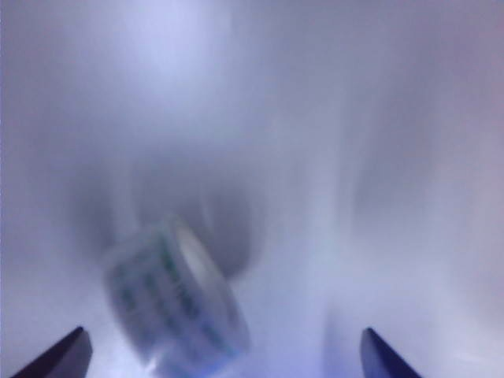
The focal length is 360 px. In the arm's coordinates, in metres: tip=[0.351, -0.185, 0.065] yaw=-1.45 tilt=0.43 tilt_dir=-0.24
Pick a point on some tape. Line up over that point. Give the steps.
Tape: at (174, 295)
Going straight down, the gripper lands at: (223, 331)
Error right in the picture: about -0.013 m
Error up in the picture: about 0.012 m
Picture right, in the arm's axes = (cos(yaw), sin(yaw)) = (cos(-1.45), sin(-1.45)) = (0.121, -0.993)
Picture up, in the arm's axes = (-sin(yaw), cos(yaw)) = (0.993, 0.121)
Move = error right * picture right + error up * picture up = -0.013 * (0.121, -0.993) + 0.012 * (0.993, 0.121) = (0.010, 0.014) m
Target = tip + move = (0.351, -0.185) + (0.010, 0.014) = (0.361, -0.171) m
Distance to move = sqrt(0.010^2 + 0.014^2) = 0.017 m
Lined up already (within 0.02 m)? 0.017 < 0.02, so yes
